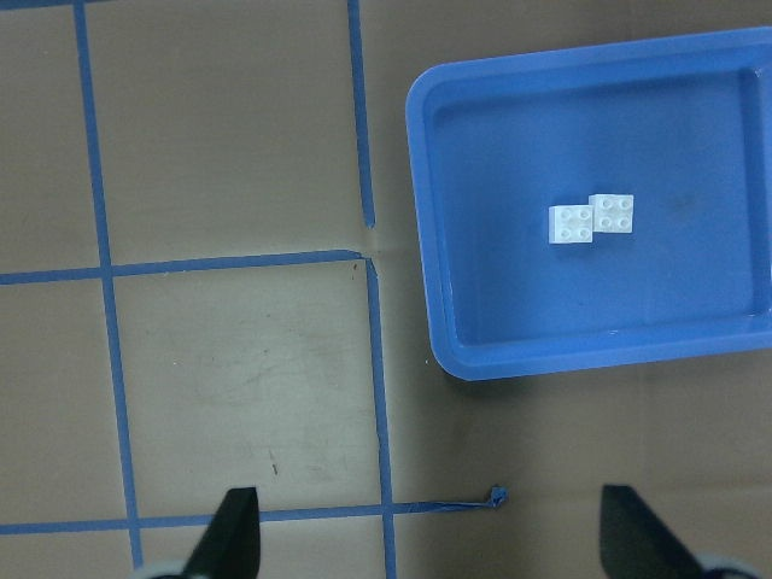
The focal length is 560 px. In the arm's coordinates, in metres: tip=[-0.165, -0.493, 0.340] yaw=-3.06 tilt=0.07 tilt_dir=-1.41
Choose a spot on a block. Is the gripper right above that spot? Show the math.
Block: pixel (569, 220)
Where the gripper would land: (408, 337)
Offset right in the image ≈ 0.140 m
Offset up in the image ≈ 0.101 m
Image right, in the arm's axes = (cos(yaw), sin(yaw)) = (cos(-3.06), sin(-3.06)) = (-0.997, -0.082)
Image up, in the arm's axes = (-sin(yaw), cos(yaw)) = (0.082, -0.997)
Move = offset right × image right + offset up × image up = 0.140 × (-0.997, -0.082) + 0.101 × (0.082, -0.997) = (-0.131, -0.112) m
New position = tip + move = (-0.165, -0.493) + (-0.131, -0.112) = (-0.296, -0.605) m
Length of the move = √((-0.131)² + (-0.112)²) = 0.172 m
Lined up (within 0.02 m)? 0.172 ≥ 0.02, so no
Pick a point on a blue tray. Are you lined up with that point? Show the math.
Blue tray: pixel (660, 121)
Where the gripper would land: (408, 337)
Offset right in the image ≈ 0.224 m
Offset up in the image ≈ 0.186 m
Image right, in the arm's axes = (cos(yaw), sin(yaw)) = (cos(-3.06), sin(-3.06)) = (-0.997, -0.082)
Image up, in the arm's axes = (-sin(yaw), cos(yaw)) = (0.082, -0.997)
Move = offset right × image right + offset up × image up = 0.224 × (-0.997, -0.082) + 0.186 × (0.082, -0.997) = (-0.208, -0.204) m
New position = tip + move = (-0.165, -0.493) + (-0.208, -0.204) = (-0.373, -0.697) m
Length of the move = √((-0.208)² + (-0.204)²) = 0.291 m
Lined up (within 0.02 m)? 0.291 ≥ 0.02, so no
